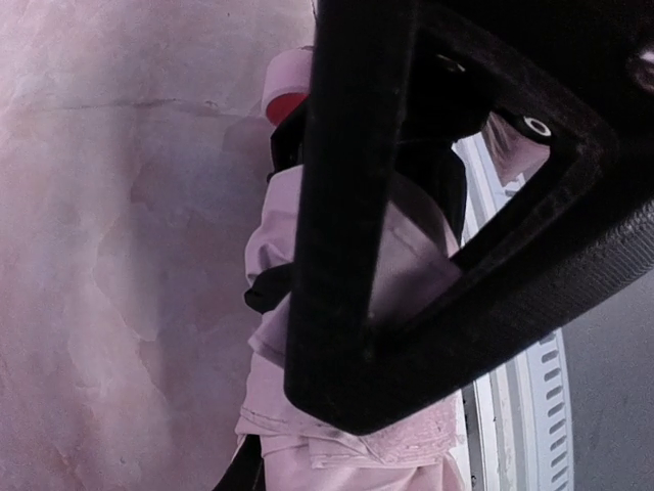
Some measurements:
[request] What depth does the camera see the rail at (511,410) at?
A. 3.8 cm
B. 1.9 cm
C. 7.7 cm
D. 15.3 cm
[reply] D.
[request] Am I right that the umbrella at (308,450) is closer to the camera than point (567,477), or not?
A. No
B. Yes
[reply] B.
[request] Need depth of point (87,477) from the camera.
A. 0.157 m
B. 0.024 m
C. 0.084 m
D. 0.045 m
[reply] C.
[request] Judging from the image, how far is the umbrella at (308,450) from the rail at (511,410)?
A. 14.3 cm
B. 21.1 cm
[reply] A.
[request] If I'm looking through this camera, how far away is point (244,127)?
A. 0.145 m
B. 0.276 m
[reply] A.
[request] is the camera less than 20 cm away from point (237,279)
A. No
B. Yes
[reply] B.
